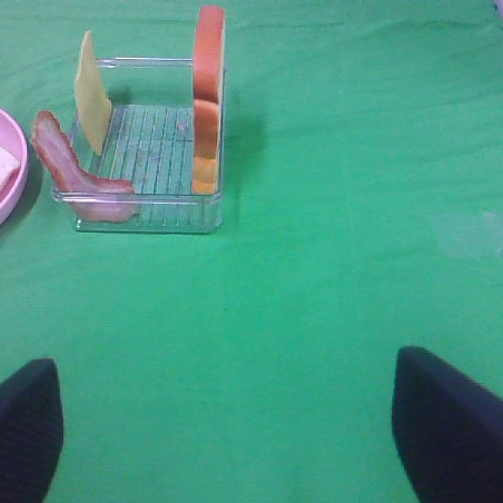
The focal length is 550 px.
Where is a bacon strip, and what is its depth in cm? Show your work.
Location: (50, 144)
Opposite edges: (32, 136), (127, 218)
Apparent size = sqrt((127 - 32)**2 + (218 - 136)**2) = 125 px
Actual size ~ 9.9 cm
Distance from the camera = focal length * actual size / apparent size = 550 * 9.9 / 125 = 43.6 cm
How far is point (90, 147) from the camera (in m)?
0.524
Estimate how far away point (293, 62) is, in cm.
63.2
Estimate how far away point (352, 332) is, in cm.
40.9
